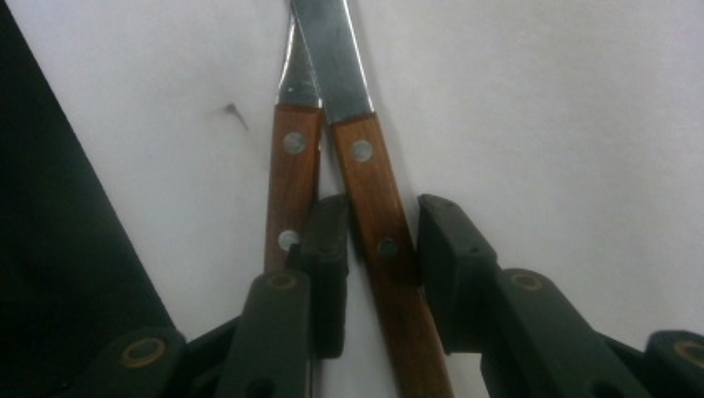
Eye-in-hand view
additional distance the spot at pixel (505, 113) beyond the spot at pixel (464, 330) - 3.7 cm
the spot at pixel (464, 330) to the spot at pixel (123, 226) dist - 10.2 cm
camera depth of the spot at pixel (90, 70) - 10.7 cm
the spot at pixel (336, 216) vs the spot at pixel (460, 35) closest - the spot at pixel (336, 216)
